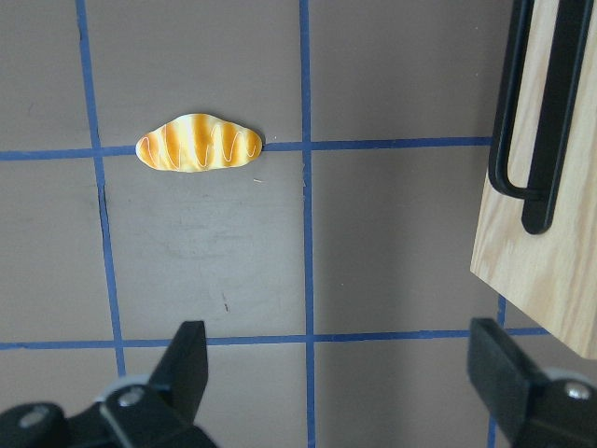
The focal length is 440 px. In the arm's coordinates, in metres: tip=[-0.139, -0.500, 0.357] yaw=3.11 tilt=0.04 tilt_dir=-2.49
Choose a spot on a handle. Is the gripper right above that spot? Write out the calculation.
Handle: at (539, 193)
Spot straight below the gripper: (313, 200)
Error right in the picture ≈ 0.145 m
Error up in the picture ≈ 0.031 m
Picture right, in the arm's axes = (cos(yaw), sin(yaw)) = (cos(3.11), sin(3.11)) = (-1.000, 0.032)
Picture up, in the arm's axes = (-sin(yaw), cos(yaw)) = (-0.032, -1.000)
Move = error right · picture right + error up · picture up = 0.145 · (-1.000, 0.032) + 0.031 · (-0.032, -1.000) = (-0.146, -0.026) m
New position = tip + move = (-0.139, -0.500) + (-0.146, -0.026) = (-0.285, -0.526) m
Distance to move = √((-0.146)² + (-0.026)²) = 0.148 m
Lined up (within 0.02 m)? 0.148 ≥ 0.02, so no
